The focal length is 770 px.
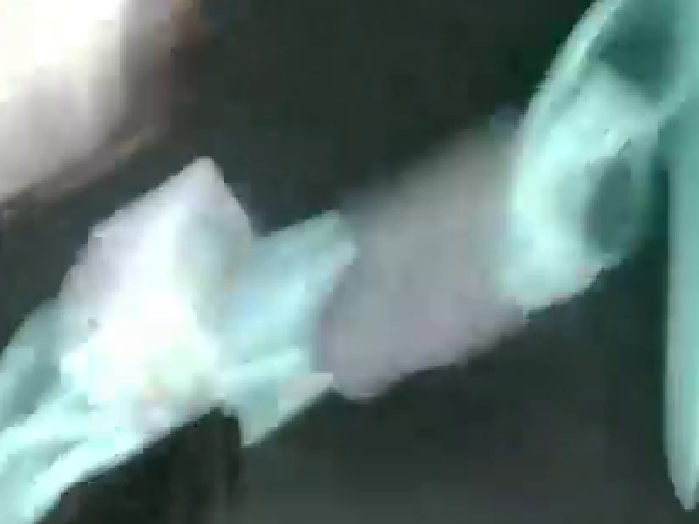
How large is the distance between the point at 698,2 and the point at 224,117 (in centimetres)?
6.7

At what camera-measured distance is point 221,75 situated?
11.8cm

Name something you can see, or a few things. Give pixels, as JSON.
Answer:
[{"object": "teal strap", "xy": [170, 345]}]

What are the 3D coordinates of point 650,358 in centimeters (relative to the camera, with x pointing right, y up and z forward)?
(5.6, -1.8, 15.0)

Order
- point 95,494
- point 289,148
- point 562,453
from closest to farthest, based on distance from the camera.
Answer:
1. point 95,494
2. point 289,148
3. point 562,453

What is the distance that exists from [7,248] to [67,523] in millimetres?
69

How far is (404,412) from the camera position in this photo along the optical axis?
165 millimetres

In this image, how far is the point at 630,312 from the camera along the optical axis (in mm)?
143

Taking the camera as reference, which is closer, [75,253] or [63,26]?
[63,26]

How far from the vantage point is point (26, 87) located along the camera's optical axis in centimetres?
11.3

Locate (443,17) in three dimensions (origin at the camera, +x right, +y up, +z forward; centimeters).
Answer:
(1.3, 3.4, 11.1)

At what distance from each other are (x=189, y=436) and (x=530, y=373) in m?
0.07

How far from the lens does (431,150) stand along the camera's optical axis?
0.12 meters

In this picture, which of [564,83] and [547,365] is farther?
[547,365]

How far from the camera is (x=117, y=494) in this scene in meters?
0.10

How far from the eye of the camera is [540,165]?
4.32 inches

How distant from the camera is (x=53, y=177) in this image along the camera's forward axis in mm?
130

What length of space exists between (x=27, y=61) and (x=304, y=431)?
3.86 inches
